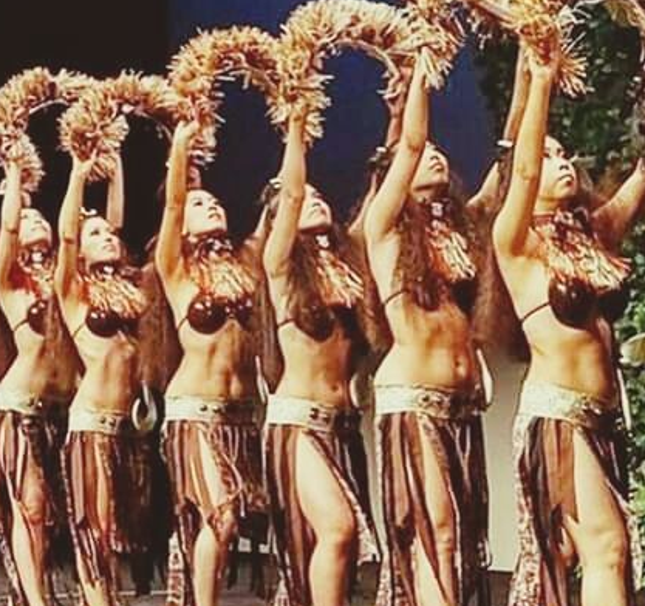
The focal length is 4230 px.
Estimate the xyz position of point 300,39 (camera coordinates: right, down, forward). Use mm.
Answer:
(-53, -644, 10322)

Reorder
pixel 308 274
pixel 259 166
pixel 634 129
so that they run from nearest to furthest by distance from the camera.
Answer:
pixel 634 129, pixel 308 274, pixel 259 166

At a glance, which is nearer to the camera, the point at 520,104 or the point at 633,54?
the point at 520,104

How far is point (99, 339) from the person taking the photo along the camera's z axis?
12.2 m

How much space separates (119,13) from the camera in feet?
63.7

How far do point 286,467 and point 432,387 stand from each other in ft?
2.80

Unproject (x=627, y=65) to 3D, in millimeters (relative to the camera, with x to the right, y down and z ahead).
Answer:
(1140, -889, 15823)

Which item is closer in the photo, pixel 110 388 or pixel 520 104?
pixel 520 104

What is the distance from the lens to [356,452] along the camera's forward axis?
10.7 meters

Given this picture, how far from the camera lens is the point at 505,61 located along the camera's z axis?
54.3ft

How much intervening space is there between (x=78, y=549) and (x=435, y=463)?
112 inches

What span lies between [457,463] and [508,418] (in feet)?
22.3

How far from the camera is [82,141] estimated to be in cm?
1208

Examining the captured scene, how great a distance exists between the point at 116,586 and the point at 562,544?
141 inches

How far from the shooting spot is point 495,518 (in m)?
16.8

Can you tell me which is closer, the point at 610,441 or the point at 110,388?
the point at 610,441

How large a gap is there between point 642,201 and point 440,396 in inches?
29.2

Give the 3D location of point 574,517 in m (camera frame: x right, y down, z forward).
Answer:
(0.52, 0.44, 8.72)

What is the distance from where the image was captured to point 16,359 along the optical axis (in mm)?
13186

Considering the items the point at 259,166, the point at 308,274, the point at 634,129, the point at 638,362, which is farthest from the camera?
the point at 259,166

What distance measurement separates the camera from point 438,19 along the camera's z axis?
9.59 m

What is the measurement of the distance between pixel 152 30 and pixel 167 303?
7.76 meters

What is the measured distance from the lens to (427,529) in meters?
9.58
